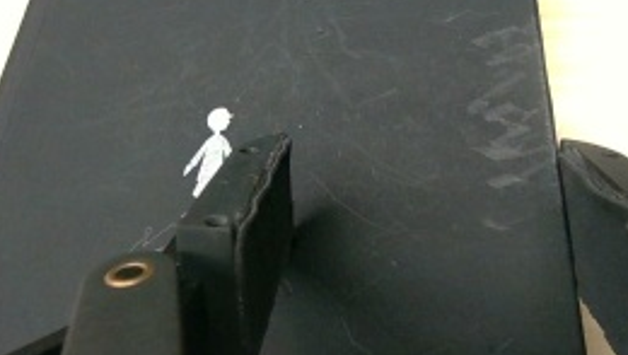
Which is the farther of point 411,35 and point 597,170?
point 411,35

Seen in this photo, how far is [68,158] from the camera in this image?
0.410 ft

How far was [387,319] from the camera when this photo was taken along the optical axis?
0.287ft

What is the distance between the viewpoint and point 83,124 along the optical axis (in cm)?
12.9

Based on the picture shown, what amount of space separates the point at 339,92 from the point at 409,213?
1.17 inches

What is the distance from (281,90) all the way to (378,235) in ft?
0.128

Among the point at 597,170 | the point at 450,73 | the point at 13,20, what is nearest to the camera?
the point at 597,170

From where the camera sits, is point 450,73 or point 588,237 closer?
point 588,237

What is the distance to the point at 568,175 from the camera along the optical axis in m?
0.082

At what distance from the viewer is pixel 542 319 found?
0.079m

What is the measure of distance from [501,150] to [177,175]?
6.4 centimetres

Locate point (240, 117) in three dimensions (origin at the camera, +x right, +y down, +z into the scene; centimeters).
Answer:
(-1.5, -1.3, 11.3)

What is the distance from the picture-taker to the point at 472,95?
9.6 centimetres

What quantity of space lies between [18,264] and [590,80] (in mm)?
147

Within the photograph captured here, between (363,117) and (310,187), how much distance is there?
1.7 centimetres

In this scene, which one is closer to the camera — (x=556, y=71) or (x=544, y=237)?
(x=544, y=237)

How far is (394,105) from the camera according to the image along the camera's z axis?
0.101m

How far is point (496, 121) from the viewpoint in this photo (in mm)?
93

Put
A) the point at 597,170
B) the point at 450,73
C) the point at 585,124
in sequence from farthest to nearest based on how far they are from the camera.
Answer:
the point at 585,124, the point at 450,73, the point at 597,170

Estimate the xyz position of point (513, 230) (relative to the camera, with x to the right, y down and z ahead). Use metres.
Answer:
(0.034, 0.009, 0.085)

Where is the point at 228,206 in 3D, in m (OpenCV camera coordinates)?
(-0.011, 0.004, 0.073)

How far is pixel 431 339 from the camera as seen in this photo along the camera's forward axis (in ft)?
0.276

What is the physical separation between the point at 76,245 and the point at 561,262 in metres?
0.092
